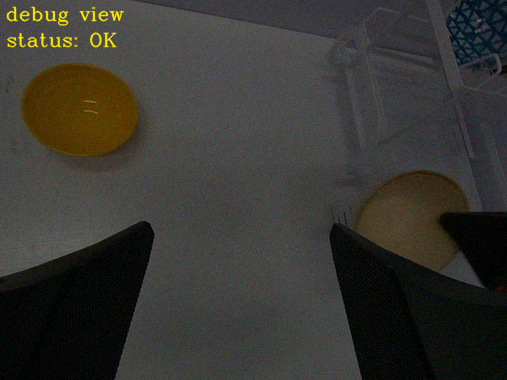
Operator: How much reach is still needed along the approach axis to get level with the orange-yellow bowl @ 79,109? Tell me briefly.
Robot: 25.4 centimetres in the pointing direction.
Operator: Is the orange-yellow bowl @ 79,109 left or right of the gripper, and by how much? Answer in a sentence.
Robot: That's 22.3 centimetres to the left.
